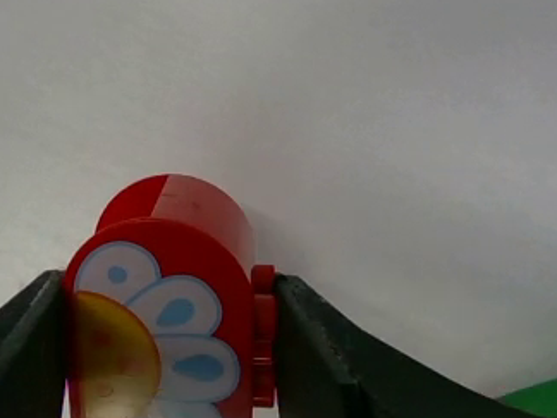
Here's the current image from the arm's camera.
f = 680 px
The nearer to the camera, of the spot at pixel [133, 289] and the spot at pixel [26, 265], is the spot at pixel [133, 289].
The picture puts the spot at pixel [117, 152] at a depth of 19 cm.
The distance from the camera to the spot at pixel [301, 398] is 11 cm.
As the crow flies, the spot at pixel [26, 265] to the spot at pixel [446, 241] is 12 cm.
